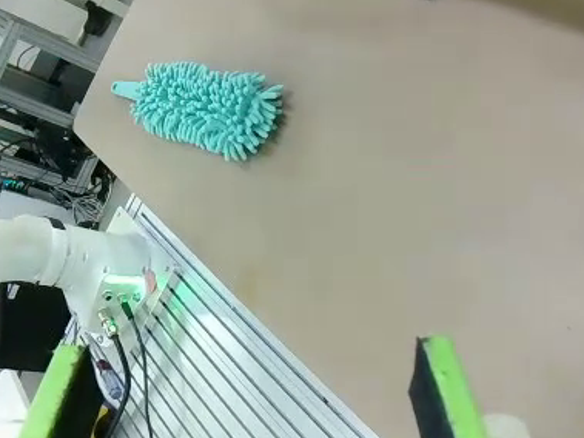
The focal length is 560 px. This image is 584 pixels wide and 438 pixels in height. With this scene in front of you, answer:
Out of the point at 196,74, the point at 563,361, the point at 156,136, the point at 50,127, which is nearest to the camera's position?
the point at 563,361

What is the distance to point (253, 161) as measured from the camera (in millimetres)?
672

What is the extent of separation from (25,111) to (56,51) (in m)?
0.285

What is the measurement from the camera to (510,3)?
19.45 inches

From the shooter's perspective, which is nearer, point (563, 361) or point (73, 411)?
point (73, 411)

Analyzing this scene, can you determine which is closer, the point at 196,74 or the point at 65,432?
the point at 65,432

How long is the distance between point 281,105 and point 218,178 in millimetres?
125

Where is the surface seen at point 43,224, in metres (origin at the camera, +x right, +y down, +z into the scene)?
(-0.401, 0.009, 0.840)

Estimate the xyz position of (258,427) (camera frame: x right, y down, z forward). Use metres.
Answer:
(-0.044, 0.294, 0.746)

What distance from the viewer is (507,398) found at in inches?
16.64

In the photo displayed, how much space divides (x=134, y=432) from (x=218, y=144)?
0.540 meters

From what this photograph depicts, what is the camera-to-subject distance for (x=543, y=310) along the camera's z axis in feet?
1.386

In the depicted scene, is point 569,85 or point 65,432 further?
point 569,85

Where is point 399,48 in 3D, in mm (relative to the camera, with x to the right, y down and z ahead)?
(117, -180, 568)

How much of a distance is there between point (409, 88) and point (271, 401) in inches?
17.87

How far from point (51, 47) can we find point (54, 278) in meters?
1.597

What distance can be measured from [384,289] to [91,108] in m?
0.693

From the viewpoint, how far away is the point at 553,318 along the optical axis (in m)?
0.415

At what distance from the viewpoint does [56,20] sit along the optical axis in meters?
3.250

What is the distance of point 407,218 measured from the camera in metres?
0.523

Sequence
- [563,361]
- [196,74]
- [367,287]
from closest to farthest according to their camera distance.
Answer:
[563,361]
[367,287]
[196,74]

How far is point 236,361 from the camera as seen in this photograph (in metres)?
0.801

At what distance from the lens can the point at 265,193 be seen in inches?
25.38
